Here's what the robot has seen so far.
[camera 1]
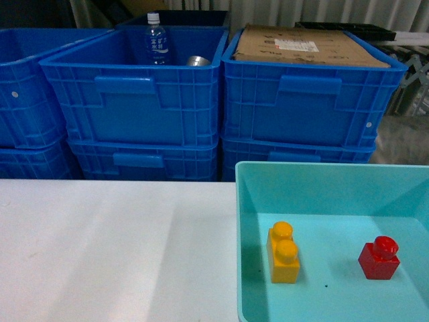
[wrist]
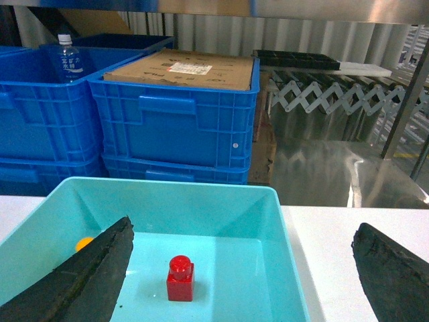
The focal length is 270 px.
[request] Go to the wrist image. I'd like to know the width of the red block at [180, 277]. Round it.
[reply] about 3 cm
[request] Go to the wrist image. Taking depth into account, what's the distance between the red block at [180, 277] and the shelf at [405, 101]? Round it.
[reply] about 125 cm
